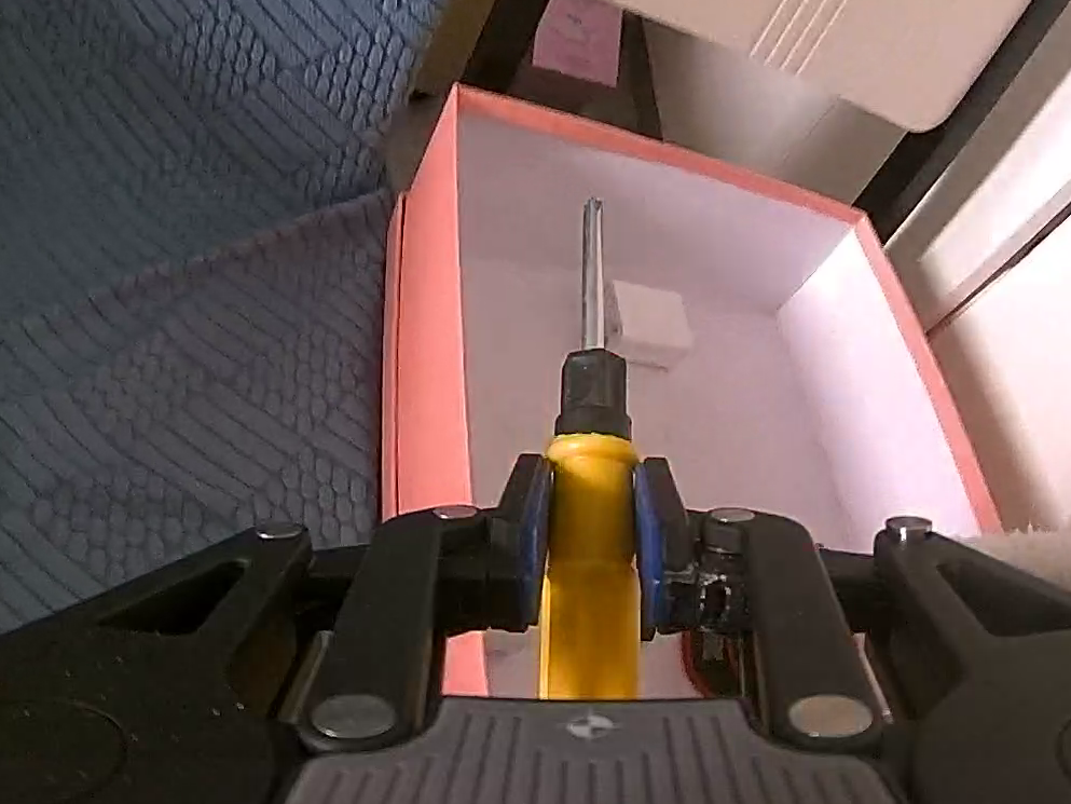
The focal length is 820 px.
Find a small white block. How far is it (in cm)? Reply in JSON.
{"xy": [646, 318], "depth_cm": 51.3}
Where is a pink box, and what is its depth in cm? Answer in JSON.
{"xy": [808, 402], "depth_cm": 56.8}
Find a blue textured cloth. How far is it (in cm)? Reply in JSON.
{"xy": [65, 314], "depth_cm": 35.7}
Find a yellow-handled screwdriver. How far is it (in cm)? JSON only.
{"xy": [592, 528], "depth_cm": 13.2}
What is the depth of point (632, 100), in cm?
126.3
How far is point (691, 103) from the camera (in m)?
1.165
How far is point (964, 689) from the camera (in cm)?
6.0
